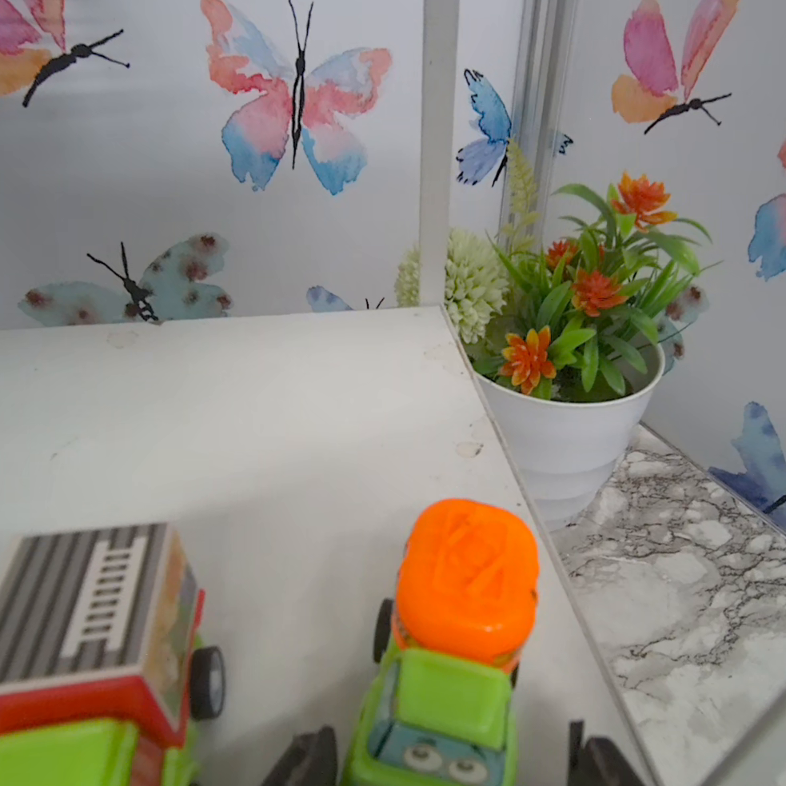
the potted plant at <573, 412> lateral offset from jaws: 6.2 centimetres right
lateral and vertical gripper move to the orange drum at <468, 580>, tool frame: 0.4 centimetres right, 2.9 centimetres up
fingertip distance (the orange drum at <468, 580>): 3.1 centimetres
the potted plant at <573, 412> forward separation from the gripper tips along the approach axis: 18.0 centimetres
